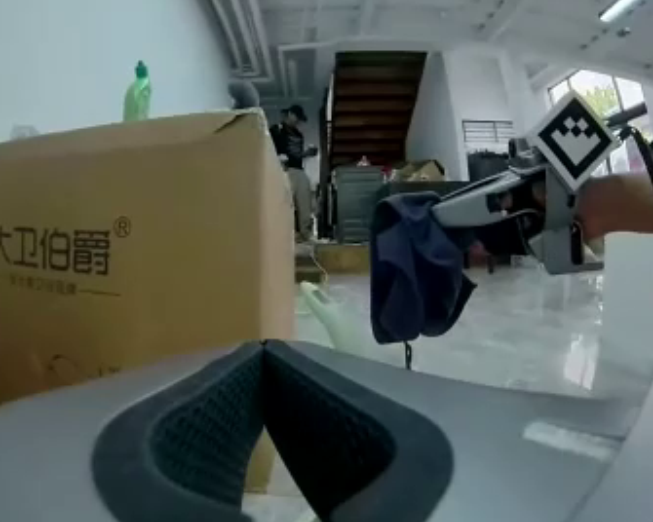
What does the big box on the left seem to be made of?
Brown cardboard
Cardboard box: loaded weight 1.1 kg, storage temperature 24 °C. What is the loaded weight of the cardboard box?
1.1 kg
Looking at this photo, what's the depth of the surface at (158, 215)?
About 0.41 m
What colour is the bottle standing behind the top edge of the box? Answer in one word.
Green
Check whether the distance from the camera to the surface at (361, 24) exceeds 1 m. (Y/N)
Y
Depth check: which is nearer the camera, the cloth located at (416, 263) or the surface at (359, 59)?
The cloth located at (416, 263)
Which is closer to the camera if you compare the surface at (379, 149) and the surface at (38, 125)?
The surface at (38, 125)
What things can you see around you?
A large box, a green bottle, a dark cloth held by a gripper, a person and a staircase.
